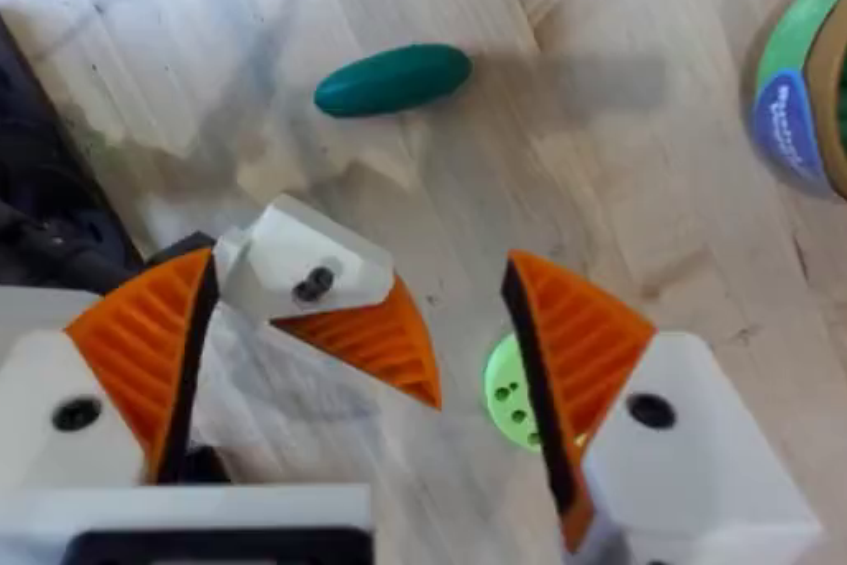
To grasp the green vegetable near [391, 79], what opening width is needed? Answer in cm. approximately 3.3 cm
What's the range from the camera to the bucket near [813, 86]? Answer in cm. approximately 24.9 cm
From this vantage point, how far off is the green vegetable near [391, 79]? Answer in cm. approximately 32.7 cm
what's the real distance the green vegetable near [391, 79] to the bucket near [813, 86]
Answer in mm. approximately 188 mm
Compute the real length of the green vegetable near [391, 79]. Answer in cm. approximately 9.0 cm
